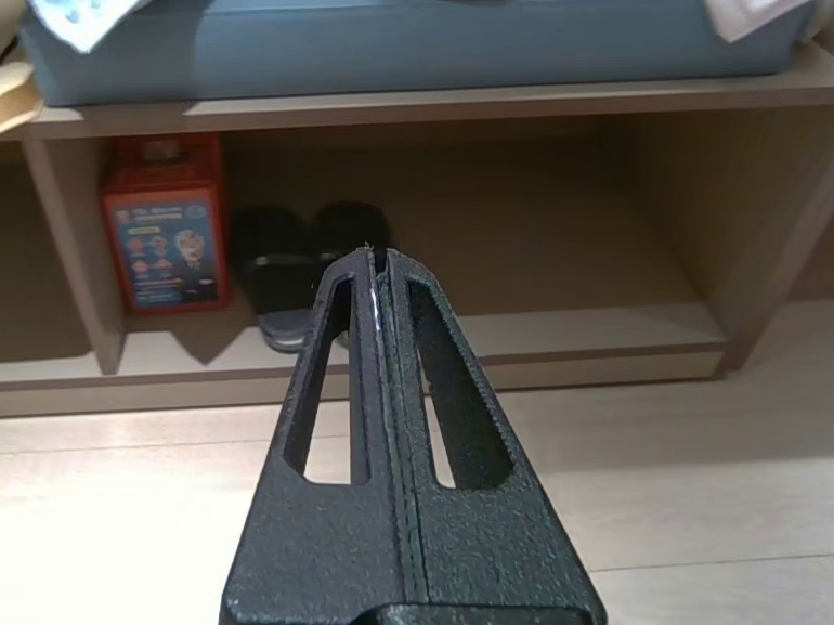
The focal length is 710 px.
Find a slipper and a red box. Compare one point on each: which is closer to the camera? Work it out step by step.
Slipper: at (272, 246), depth ≈ 99.5 cm
Red box: at (166, 190), depth ≈ 83.9 cm
Depths: 83.9 < 99.5
Answer: red box
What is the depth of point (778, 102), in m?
0.668
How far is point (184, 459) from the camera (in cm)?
88.4
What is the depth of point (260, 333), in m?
0.935
